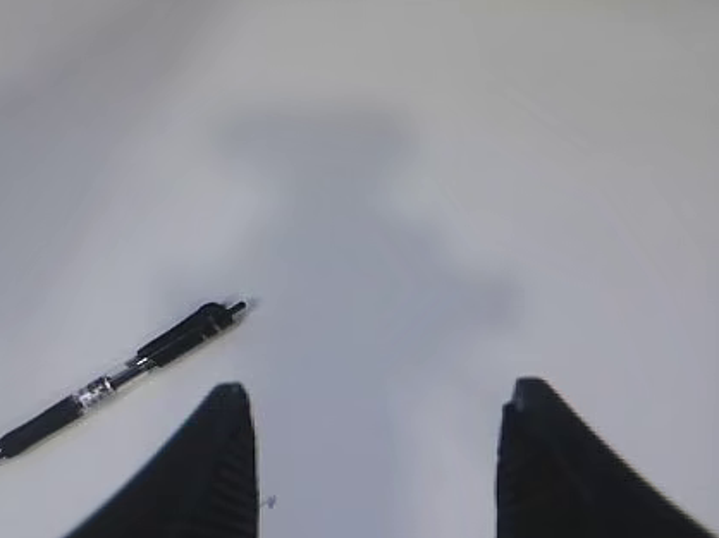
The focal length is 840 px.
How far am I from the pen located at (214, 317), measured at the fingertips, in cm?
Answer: 31.2 centimeters
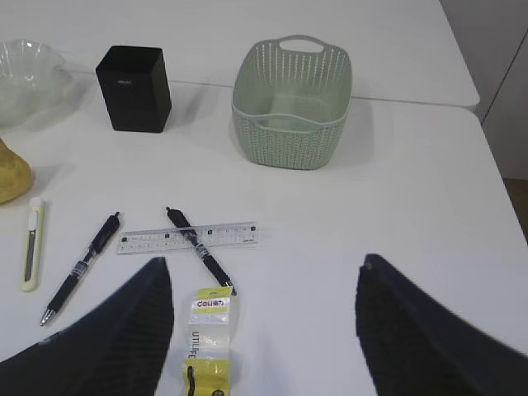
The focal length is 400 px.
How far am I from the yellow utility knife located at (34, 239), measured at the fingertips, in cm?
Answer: 43.2 centimeters
